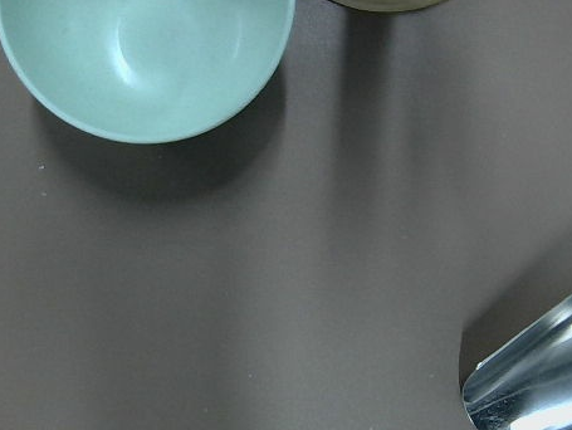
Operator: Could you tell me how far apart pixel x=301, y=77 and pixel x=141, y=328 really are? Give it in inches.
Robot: 6.4 inches.
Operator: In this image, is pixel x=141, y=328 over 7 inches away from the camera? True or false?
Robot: True.
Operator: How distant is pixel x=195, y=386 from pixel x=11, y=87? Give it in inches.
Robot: 7.5 inches.
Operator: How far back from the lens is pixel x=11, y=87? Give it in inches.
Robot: 12.7 inches.
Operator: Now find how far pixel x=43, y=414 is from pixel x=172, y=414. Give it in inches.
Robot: 2.8 inches.
